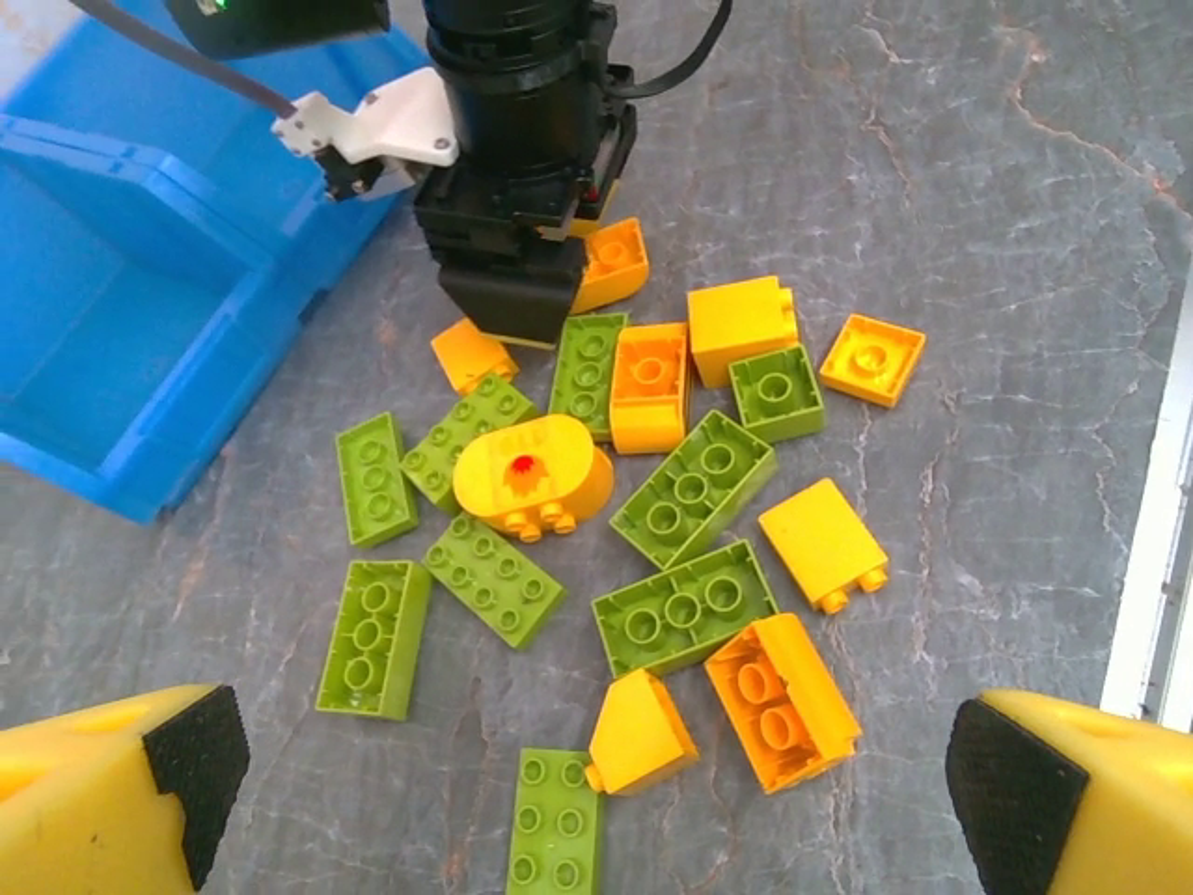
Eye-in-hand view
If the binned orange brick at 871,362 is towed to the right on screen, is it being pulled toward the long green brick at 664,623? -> no
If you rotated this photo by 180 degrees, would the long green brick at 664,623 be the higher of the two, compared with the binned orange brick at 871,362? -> yes
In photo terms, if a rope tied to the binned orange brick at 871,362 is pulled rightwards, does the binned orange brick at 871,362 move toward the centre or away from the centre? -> away from the centre
